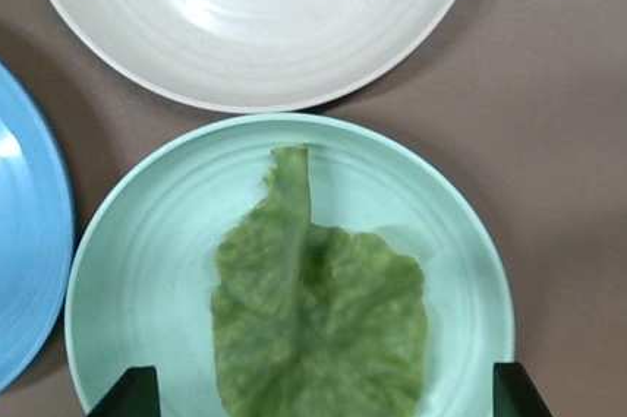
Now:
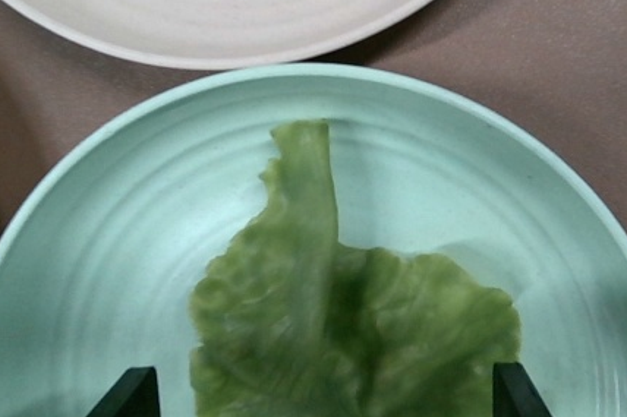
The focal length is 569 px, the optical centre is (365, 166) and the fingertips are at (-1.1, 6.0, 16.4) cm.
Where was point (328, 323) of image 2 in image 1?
[302, 272]
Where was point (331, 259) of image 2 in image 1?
[306, 233]
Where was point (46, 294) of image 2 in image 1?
[117, 248]
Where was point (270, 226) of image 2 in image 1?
[268, 210]
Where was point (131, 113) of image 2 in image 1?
[179, 139]
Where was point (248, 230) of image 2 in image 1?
[254, 212]
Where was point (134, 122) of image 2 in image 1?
[181, 144]
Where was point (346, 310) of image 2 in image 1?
[314, 265]
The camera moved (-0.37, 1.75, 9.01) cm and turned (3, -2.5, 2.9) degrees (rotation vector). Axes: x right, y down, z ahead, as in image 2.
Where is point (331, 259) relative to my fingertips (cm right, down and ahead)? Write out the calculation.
Same point in image 1: (306, 233)
Lens distortion: small
Without the rotation = (306, 233) rotated by (-3, 2.5, -2.9) degrees = (335, 265)
Shift in y = 265 − 259 = 6 px, too small to triangulate
Depth ≈ 14.9 cm
Right of the camera = (x − centre x) × depth / focal length = (331 − 365) × 14.9 / 569 = -0.9 cm
Down from the camera = (y − centre y) × depth / focal length = (259 − 166) × 14.9 / 569 = 2.4 cm
Offset = (right, down, depth) − fingertips = (-0.9, 2.4, 14.9) − (-1.1, 6.0, 16.4) = (0.2, -3.6, -1.5) cm
Is that point where the fingertips would close? no
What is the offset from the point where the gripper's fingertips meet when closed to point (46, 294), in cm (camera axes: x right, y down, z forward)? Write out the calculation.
Same point in image 1: (117, 248)
Lens distortion: small
Without the rotation = (117, 248) rotated by (-3, 2.5, -2.9) degrees = (149, 289)
Shift in x = 149 − 46 = 103 px
Pixels from centre = 149 − 365 = -216 px
Depth = (focal length × move right − pixels from centre × move ahead) / shift = (569 × (-0.37) − (-216) × 9.01) / 103 = (-210.53 − (-1946.16)) / 103 = 1735.63 / 103 = 16.9 cm
Right of the camera ≈ -9.6 cm
Down from the camera ≈ 3.9 cm
Offset = (right, down, depth) − fingertips = (-9.6, 3.9, 16.9) − (-1.1, 6.0, 16.4) = (-8.5, -2.1, 0.5) cm
Is that point where the fingertips would close? no
